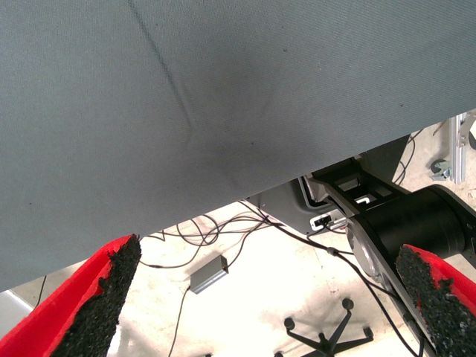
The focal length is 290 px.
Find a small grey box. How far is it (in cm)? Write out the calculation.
Location: (208, 272)
Edge pixels: (202, 266), (213, 282)
Size in the image = √((213 − 202)² + (282 − 266)²) = 19 px
True size ≈ 9.4 cm
Depth = focal length × true size / size in the image = 290 × 9.4 / 19 = 143.5 cm
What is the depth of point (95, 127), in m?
0.179
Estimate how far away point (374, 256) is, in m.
0.464
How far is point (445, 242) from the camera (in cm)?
46.0
